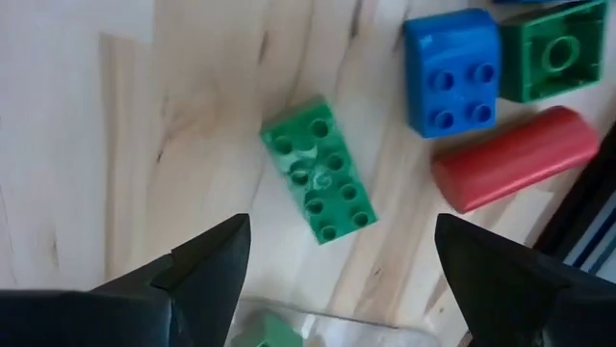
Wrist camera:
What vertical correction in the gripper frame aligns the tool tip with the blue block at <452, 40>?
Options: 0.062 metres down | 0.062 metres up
0.062 metres up
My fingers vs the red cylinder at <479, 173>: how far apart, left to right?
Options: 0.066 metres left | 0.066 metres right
0.066 metres right
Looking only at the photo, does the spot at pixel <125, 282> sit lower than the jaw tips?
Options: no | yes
yes
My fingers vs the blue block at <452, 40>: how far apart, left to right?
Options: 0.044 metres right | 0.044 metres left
0.044 metres right
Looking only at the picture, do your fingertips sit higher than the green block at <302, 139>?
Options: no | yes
no
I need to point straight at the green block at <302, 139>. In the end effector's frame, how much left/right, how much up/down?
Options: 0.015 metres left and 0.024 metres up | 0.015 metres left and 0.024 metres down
0.015 metres left and 0.024 metres up
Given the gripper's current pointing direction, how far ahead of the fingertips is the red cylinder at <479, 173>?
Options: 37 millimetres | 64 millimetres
37 millimetres
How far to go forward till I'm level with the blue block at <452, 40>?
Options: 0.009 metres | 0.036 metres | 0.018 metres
0.036 metres
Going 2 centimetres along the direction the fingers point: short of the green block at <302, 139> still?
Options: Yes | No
Yes
